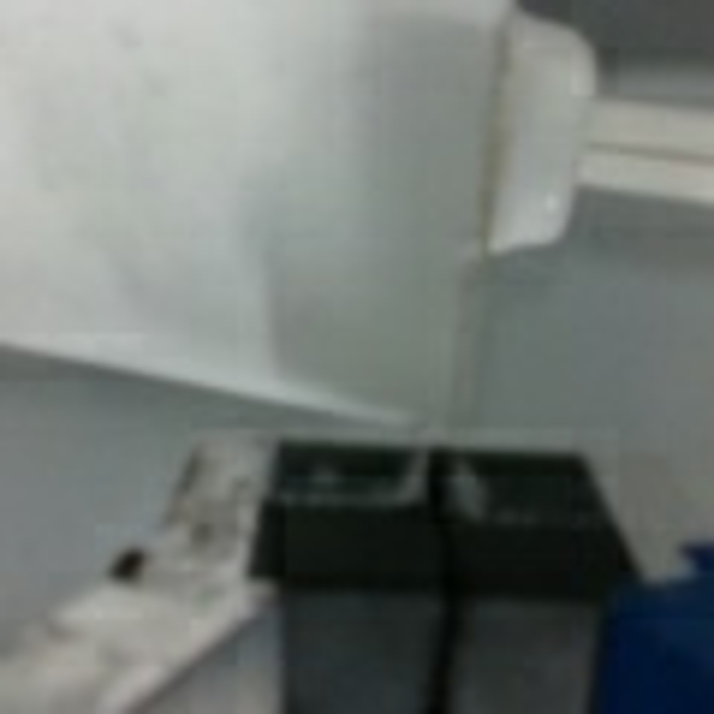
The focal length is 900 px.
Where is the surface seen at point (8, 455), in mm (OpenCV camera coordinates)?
(-46, 9, 110)

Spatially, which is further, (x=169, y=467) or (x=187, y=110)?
(x=169, y=467)

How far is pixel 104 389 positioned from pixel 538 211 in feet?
0.18

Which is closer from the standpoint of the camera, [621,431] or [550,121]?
[550,121]

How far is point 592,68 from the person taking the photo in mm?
69

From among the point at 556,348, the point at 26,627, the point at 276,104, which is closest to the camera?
the point at 276,104

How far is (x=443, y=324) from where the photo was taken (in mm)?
67

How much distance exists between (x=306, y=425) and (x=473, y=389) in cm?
2.0

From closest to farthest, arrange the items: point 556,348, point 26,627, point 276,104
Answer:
1. point 276,104
2. point 556,348
3. point 26,627

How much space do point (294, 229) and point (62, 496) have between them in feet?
0.22

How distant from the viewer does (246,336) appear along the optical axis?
6.7cm

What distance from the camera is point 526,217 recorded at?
0.237 ft

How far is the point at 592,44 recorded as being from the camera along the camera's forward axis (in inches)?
3.05

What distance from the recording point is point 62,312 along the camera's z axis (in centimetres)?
6.6

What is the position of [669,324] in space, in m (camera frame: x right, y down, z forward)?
(0.030, -0.006, 0.096)

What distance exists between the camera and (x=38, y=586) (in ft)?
0.41

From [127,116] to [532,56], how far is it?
2.8 centimetres

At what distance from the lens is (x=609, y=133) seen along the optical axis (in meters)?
0.07

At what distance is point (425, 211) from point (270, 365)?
17 mm

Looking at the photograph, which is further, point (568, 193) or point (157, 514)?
point (157, 514)

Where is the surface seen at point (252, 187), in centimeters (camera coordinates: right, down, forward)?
(-0.9, -1.3, 6.1)

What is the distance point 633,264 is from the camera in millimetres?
92
